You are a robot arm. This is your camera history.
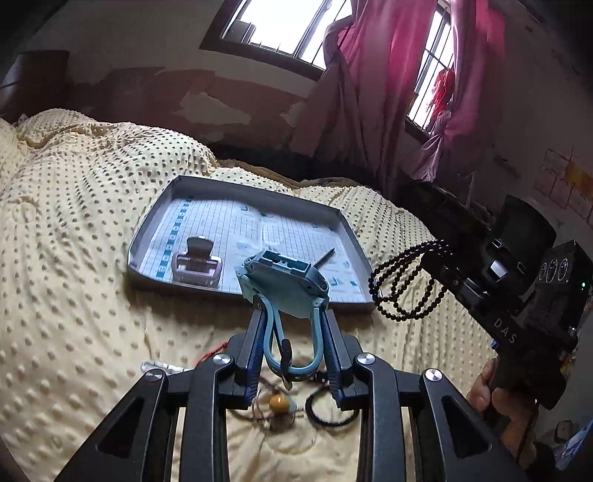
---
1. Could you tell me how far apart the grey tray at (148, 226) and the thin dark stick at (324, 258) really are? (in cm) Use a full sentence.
Going straight from the grey tray at (148, 226) to the thin dark stick at (324, 258) covers 29 centimeters.
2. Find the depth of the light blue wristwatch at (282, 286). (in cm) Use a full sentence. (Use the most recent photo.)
The camera's distance to the light blue wristwatch at (282, 286) comes out to 13 centimeters.
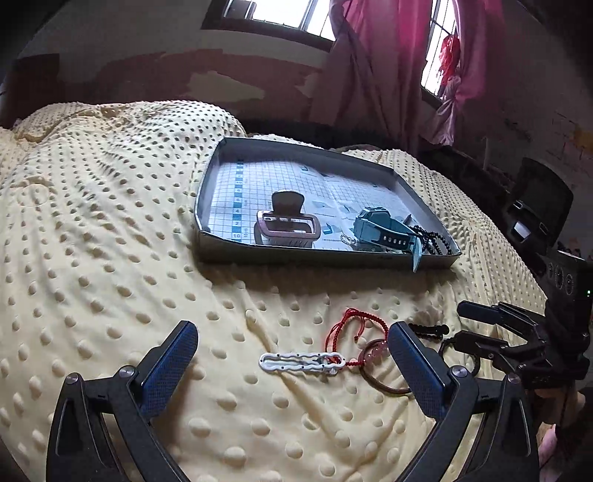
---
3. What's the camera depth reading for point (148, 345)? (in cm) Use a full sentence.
In this image, the depth of point (148, 345) is roughly 10 centimeters.
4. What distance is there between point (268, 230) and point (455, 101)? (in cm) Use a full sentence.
In the real scene, point (268, 230) and point (455, 101) are separated by 174 centimeters, point to point.
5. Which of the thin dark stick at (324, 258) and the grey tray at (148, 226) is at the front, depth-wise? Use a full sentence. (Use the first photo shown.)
Comparing the thin dark stick at (324, 258) with the grey tray at (148, 226), the nearer to the camera is the grey tray.
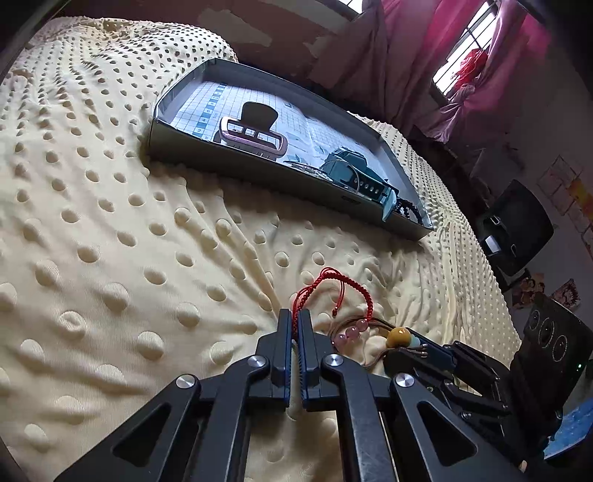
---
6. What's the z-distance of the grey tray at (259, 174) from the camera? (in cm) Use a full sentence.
The grey tray at (259, 174) appears at a camera distance of 17 centimeters.
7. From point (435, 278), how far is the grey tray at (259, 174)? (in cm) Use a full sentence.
The vector from point (435, 278) to the grey tray at (259, 174) has a length of 24 centimeters.
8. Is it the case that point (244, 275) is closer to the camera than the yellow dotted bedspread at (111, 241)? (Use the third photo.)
No.
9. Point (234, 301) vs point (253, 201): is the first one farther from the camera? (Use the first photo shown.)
No.
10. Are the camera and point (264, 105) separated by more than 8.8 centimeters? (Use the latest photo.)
Yes.
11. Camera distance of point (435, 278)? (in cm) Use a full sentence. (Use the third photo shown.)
The camera is separated from point (435, 278) by 25 centimeters.
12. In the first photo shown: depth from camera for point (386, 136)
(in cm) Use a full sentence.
The image puts point (386, 136) at a depth of 101 centimeters.
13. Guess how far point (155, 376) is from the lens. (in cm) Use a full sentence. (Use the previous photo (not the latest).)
The z-distance from the camera to point (155, 376) is 6 centimeters.
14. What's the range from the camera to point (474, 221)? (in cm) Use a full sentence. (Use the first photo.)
From the lens, point (474, 221) is about 121 centimeters away.
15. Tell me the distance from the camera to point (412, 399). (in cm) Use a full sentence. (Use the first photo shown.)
The camera sees point (412, 399) at a depth of 6 centimeters.
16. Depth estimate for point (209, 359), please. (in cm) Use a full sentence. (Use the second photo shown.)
The camera's distance to point (209, 359) comes out to 11 centimeters.
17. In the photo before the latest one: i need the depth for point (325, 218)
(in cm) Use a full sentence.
The estimated depth of point (325, 218) from the camera is 28 centimeters.
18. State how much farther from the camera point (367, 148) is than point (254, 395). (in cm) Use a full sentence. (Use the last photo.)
The camera's distance to point (367, 148) is greater than its distance to point (254, 395) by 32 centimeters.
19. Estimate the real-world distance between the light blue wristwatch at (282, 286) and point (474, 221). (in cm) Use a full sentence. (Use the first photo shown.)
As the crow flies, the light blue wristwatch at (282, 286) to point (474, 221) is 169 centimeters.
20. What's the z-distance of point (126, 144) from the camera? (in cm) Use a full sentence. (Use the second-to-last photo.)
The image puts point (126, 144) at a depth of 24 centimeters.
